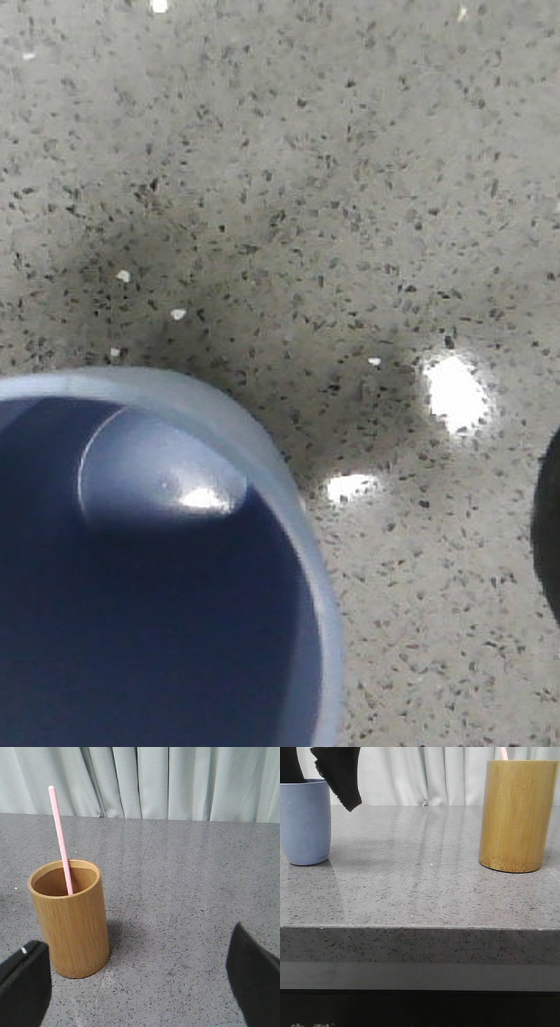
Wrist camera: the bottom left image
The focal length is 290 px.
- the bamboo cup at column 72, row 918 L-R distance from jaws (centimetres; count right as positive): -6.9
- TCP to the bamboo cup at column 72, row 918 along tool axis (centimetres): 18.0
